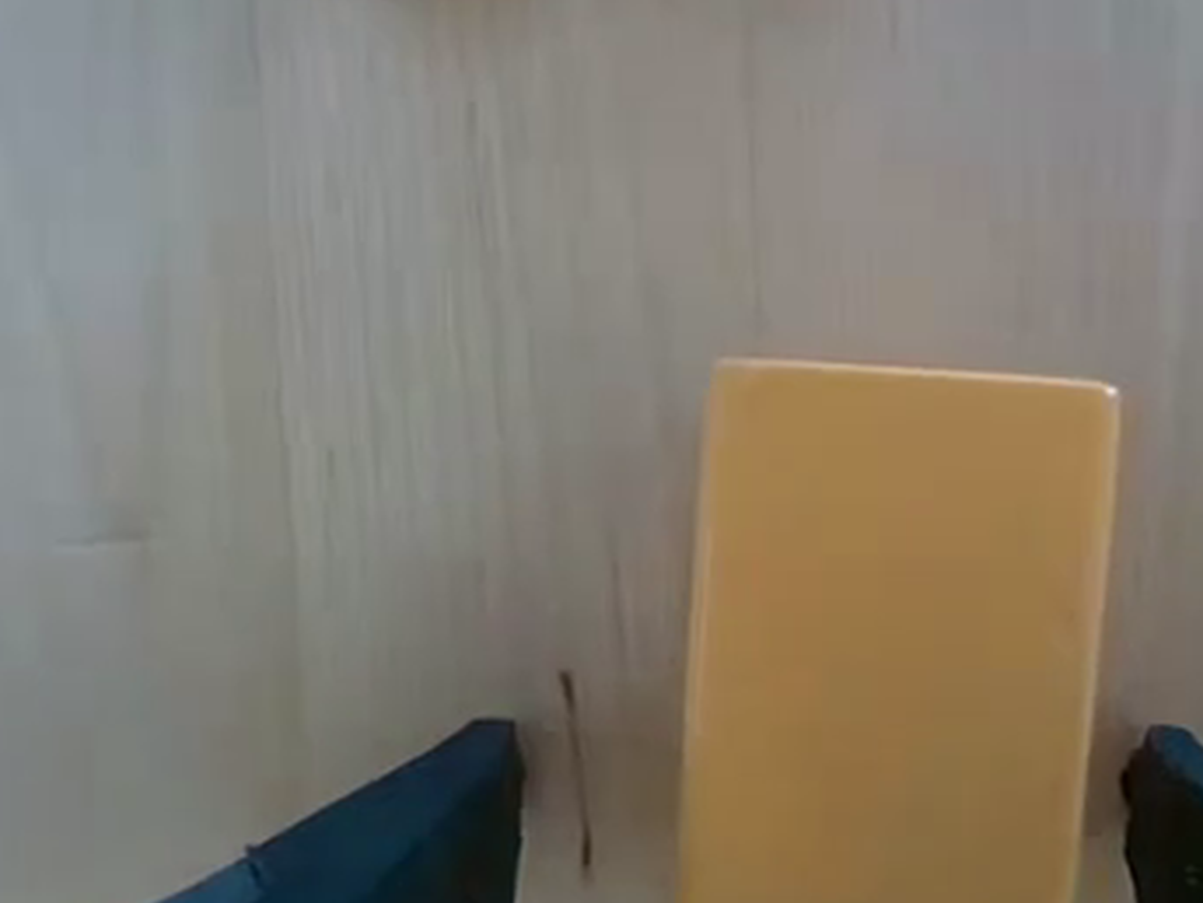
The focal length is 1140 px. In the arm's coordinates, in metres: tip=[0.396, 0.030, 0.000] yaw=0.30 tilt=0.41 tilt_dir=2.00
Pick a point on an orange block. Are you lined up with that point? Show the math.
Orange block: pixel (886, 764)
Going straight down, the gripper lands at: (824, 781)
Gap right in the image ≈ 0.004 m
Gap up in the image ≈ 0.004 m
Image right, in the arm's axes = (cos(yaw), sin(yaw)) = (cos(0.30), sin(0.30)) = (0.955, 0.296)
Image up, in the arm's axes = (-sin(yaw), cos(yaw)) = (-0.296, 0.955)
Move = gap right × image right + gap up × image up = 0.004 × (0.955, 0.296) + 0.004 × (-0.296, 0.955) = (0.003, 0.005) m
Target = tip + move = (0.396, 0.030) + (0.003, 0.005) = (0.399, 0.035) m
Length of the move = √(0.003² + 0.005²) = 0.006 m
Lined up (within 0.02 m)? 0.006 < 0.02, so yes
